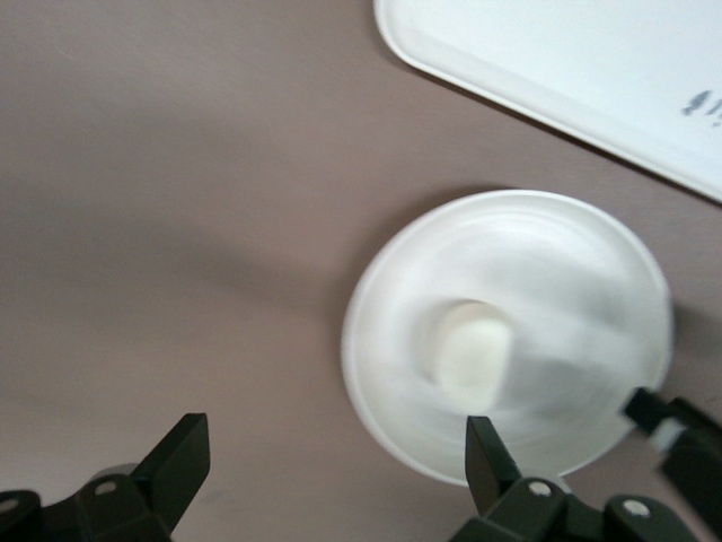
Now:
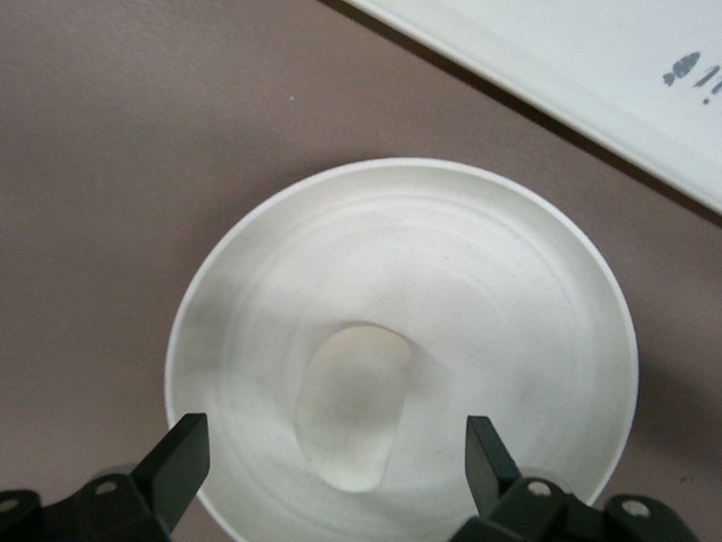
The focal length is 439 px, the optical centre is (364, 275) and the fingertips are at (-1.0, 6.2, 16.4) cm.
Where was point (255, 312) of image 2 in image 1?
[396, 297]
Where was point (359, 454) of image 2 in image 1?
[476, 390]
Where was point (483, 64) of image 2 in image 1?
[547, 116]
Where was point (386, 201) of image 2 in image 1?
[485, 216]
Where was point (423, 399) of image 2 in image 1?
[517, 351]
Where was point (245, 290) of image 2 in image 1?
[390, 283]
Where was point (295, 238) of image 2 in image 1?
[423, 245]
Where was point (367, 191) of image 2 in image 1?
[472, 210]
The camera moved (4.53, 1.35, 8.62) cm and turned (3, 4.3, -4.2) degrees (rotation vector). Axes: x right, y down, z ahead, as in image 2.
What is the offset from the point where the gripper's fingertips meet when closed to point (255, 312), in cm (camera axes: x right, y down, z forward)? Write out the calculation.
Same point in image 1: (396, 297)
Lens distortion: small
Corrected for the turn = (396, 297) rotated by (-3, -4.3, 4.2) degrees = (361, 321)
Shift in x = 361 - 255 = 106 px
Pixels from centre = 361 - 364 = -3 px
Depth = (focal length * move right - pixels from centre * move ahead) / shift = (439 * 4.53 - (-3) * 8.62) / 106 = (1988.67 - (-25.86)) / 106 = 2014.53 / 106 = 19.0 cm
Right of the camera = (x - centre x) * depth / focal length = (255 - 364) * 19.0 / 439 = -4.7 cm
Down from the camera = (y - centre y) * depth / focal length = (312 - 275) * 19.0 / 439 = 1.6 cm
From the fingertips = (right, down, depth) - fingertips = (-4.7, 1.6, 19.0) - (-1.0, 6.2, 16.4) = (-3.7, -4.6, 2.6) cm
Is that point where the fingertips would close? no
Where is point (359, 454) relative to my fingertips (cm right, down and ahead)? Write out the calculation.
Same point in image 1: (476, 390)
Lens distortion: small
Corrected for the turn = (476, 390) rotated by (-3, -4.3, 4.2) degrees = (433, 420)
Shift in x = 433 - 359 = 74 px
Pixels from centre = 433 - 364 = 69 px
Depth = (focal length * move right - pixels from centre * move ahead) / shift = (439 * 4.53 - 69 * 8.62) / 74 = (1988.67 - 594.78) / 74 = 1393.89 / 74 = 18.8 cm
Right of the camera = (x - centre x) * depth / focal length = (359 - 364) * 18.8 / 439 = -0.2 cm
Down from the camera = (y - centre y) * depth / focal length = (454 - 275) * 18.8 / 439 = 7.7 cm
From the fingertips = (right, down, depth) - fingertips = (-0.2, 7.7, 18.8) - (-1.0, 6.2, 16.4) = (0.8, 1.5, 2.4) cm
Is that point where the fingertips would close? no
